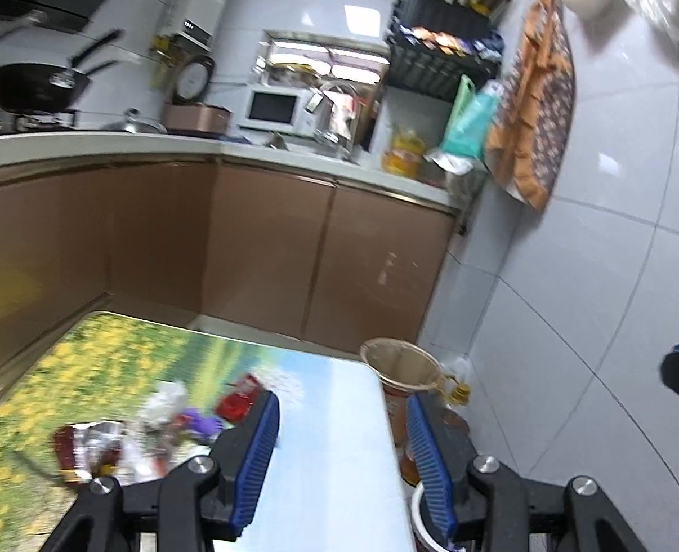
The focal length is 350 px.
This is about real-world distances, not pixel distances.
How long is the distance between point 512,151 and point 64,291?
118.5 cm

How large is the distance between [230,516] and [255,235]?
1.275m

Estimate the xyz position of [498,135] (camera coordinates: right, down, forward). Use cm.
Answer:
(44.1, -40.4, 84.3)

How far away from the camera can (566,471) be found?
0.475 meters

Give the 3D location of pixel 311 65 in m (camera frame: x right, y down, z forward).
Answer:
(-0.155, -1.144, 1.616)

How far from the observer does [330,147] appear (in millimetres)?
1619

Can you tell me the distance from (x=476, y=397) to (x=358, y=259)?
643 mm

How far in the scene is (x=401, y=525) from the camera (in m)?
0.321

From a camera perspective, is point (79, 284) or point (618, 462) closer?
point (618, 462)

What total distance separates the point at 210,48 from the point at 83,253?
1.545m

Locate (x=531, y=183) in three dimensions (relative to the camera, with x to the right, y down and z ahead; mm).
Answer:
(533, -269, 841)

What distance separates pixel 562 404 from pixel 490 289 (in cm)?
56.2

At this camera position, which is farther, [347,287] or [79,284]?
[347,287]

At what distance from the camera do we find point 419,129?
1.624 metres

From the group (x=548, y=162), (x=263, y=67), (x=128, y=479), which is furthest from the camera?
(x=263, y=67)

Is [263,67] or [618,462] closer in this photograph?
[618,462]

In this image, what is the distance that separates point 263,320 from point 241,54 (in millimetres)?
1429

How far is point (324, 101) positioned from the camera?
5.179 feet

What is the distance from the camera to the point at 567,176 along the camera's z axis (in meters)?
0.742

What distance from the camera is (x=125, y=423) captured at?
364 mm

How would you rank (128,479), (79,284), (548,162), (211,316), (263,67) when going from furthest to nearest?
(263,67) > (211,316) > (548,162) > (79,284) > (128,479)

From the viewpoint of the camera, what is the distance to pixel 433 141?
64.20 inches

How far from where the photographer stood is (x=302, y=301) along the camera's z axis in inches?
53.11
